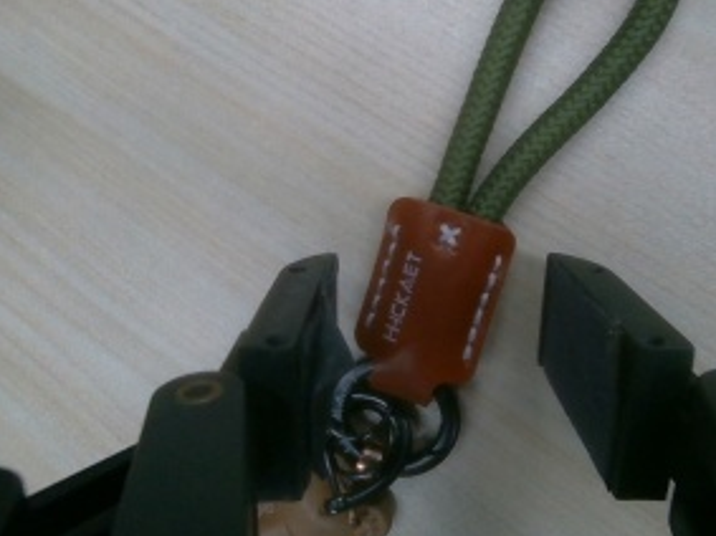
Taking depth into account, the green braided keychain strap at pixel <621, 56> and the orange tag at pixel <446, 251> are 0.05 meters apart.
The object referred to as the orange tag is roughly 0.04 meters long.
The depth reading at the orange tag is 0.11 meters.
